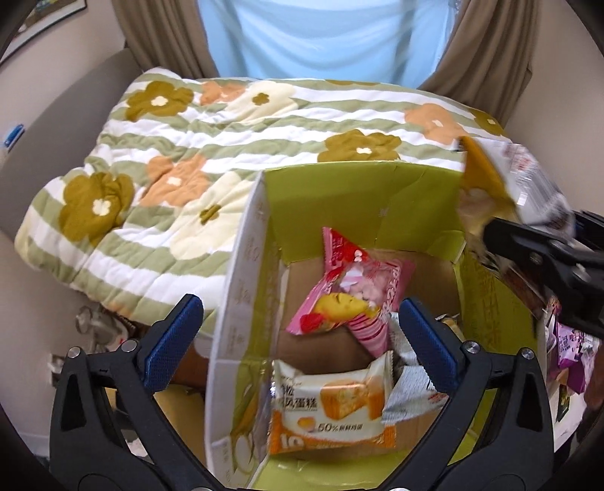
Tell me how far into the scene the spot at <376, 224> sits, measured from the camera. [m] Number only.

0.266

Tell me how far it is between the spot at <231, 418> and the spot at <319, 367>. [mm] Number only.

131

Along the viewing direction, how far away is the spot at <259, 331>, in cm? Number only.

20.0

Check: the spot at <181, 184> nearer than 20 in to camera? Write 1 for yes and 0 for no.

0

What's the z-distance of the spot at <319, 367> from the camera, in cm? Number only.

23.5

